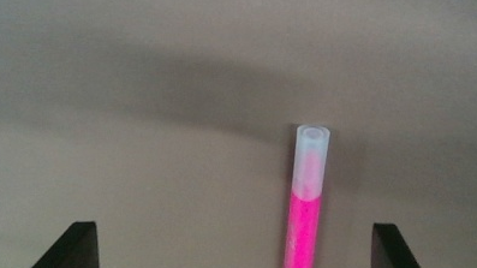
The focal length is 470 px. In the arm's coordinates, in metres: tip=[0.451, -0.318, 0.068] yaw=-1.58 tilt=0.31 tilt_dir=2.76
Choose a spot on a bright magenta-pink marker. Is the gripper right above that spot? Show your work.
Bright magenta-pink marker: pixel (312, 138)
Going straight down, the gripper lands at: (258, 155)
Offset right in the image ~ 0.026 m
Offset up in the image ~ 0.013 m
Image right, in the arm's axes = (cos(yaw), sin(yaw)) = (cos(-1.58), sin(-1.58)) = (-0.009, -1.000)
Image up, in the arm's axes = (-sin(yaw), cos(yaw)) = (1.000, -0.009)
Move = offset right * image right + offset up * image up = 0.026 * (-0.009, -1.000) + 0.013 * (1.000, -0.009) = (0.013, -0.026) m
Goal = tip + move = (0.451, -0.318) + (0.013, -0.026) = (0.464, -0.344) m
Length of the move = sqrt(0.013**2 + (-0.026)**2) = 0.029 m
Lined up (within 0.02 m)? 0.029 >= 0.02, so no
